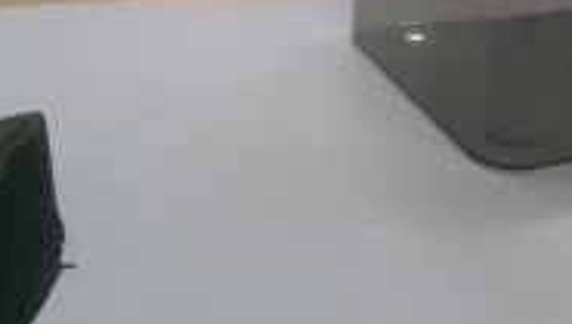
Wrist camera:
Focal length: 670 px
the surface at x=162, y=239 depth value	24.7 centimetres
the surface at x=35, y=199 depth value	8.1 centimetres
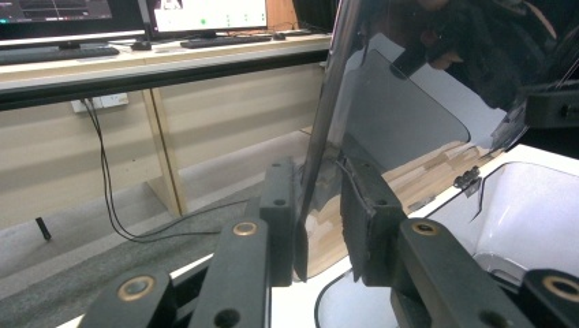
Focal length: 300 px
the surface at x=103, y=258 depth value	121.4 centimetres
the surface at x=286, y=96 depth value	155.0 centimetres
